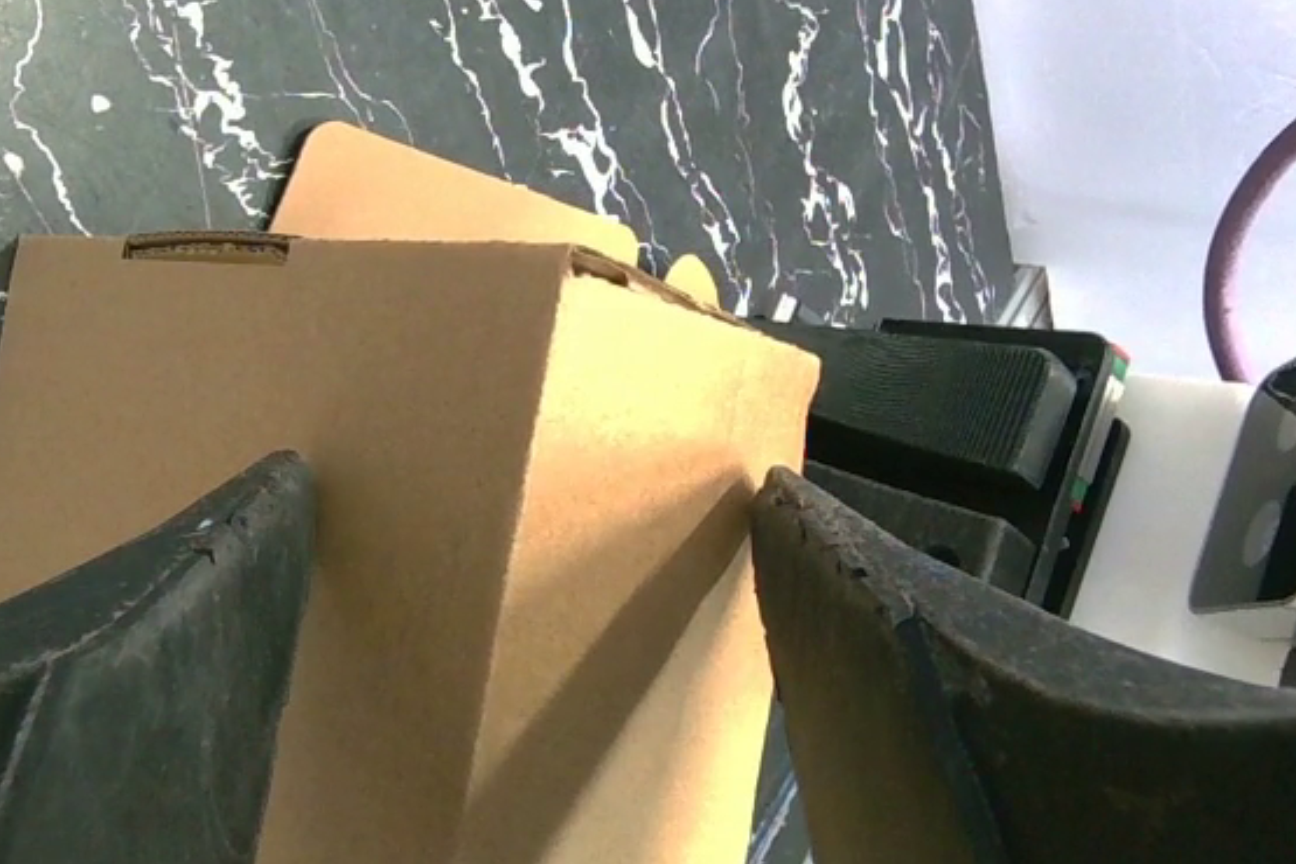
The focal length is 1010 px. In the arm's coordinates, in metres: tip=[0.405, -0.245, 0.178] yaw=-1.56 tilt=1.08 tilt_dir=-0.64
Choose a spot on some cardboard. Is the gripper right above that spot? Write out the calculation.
Cardboard: pixel (540, 421)
Where the gripper would land: (530, 475)
Gap right in the image ≈ -0.021 m
Gap up in the image ≈ 0.013 m
Image right, in the arm's axes = (cos(yaw), sin(yaw)) = (cos(-1.56), sin(-1.56)) = (0.011, -1.000)
Image up, in the arm's axes = (-sin(yaw), cos(yaw)) = (1.000, 0.011)
Move = gap right · image right + gap up · image up = -0.021 · (0.011, -1.000) + 0.013 · (1.000, 0.011) = (0.013, 0.021) m
Target = tip + move = (0.405, -0.245) + (0.013, 0.021) = (0.418, -0.224) m
Distance to move = √(0.013² + 0.021²) = 0.025 m
Lined up (within 0.02 m)? 0.025 ≥ 0.02, so no
